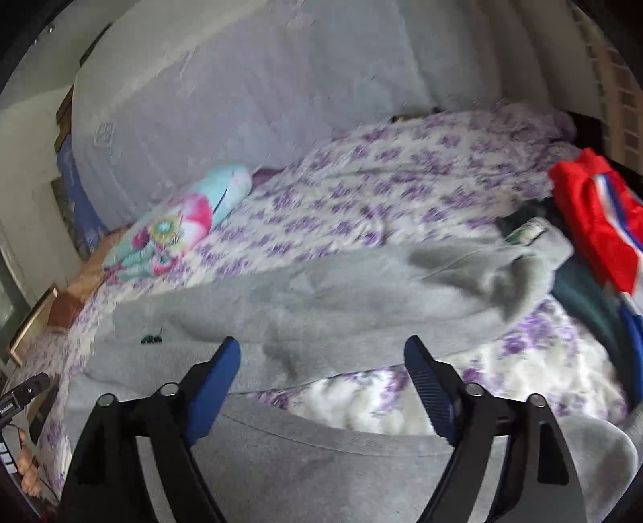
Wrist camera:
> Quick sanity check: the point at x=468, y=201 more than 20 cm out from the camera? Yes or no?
Yes.
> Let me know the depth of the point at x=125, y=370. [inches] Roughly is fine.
About 8 in.
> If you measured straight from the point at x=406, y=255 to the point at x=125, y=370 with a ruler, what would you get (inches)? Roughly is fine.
About 15 in.
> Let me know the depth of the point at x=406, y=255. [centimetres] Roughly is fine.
About 28 cm.
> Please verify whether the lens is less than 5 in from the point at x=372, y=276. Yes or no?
No.
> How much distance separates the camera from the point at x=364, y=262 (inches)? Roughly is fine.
About 11 in.
